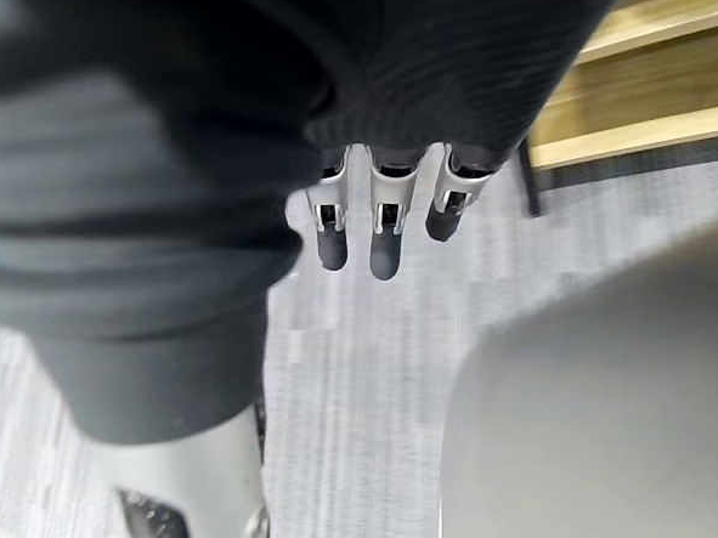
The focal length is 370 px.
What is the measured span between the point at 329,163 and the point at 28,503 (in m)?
1.528

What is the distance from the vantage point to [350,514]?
590 millimetres

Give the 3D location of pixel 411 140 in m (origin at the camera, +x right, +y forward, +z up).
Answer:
(0.011, 0.080, 0.027)

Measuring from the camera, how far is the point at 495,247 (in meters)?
0.604

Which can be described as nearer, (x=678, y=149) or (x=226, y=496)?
(x=226, y=496)

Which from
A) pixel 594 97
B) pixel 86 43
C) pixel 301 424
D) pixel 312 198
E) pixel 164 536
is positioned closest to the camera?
pixel 86 43

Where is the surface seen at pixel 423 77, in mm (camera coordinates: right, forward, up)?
(11, 63, 32)

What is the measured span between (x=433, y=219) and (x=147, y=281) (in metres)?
0.134

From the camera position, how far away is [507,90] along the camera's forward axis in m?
0.069

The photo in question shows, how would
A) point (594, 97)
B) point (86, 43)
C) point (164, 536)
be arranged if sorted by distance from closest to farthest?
point (86, 43)
point (164, 536)
point (594, 97)

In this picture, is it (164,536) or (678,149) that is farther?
(678,149)

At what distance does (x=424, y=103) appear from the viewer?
0.070 m

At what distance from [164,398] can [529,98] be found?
0.083m

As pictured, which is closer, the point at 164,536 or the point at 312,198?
the point at 164,536

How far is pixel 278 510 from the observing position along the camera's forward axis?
0.648 meters

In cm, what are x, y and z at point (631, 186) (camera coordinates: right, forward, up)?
(39.4, 53.9, 11.9)

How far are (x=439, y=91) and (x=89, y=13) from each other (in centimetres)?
5.2

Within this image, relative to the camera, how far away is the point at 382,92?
0.066 meters

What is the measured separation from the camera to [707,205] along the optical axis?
49.1 cm

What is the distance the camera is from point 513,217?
1.978ft

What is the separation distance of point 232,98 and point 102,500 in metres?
1.207

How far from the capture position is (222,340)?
5.6cm

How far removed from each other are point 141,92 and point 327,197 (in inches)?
3.94
